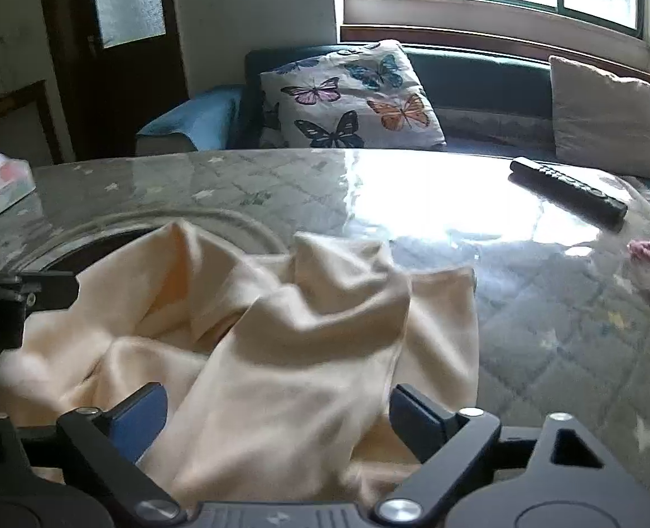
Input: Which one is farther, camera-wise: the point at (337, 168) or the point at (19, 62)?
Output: the point at (19, 62)
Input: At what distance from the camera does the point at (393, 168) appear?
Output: around 49.7 cm
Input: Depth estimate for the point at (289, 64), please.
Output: around 154.1 cm
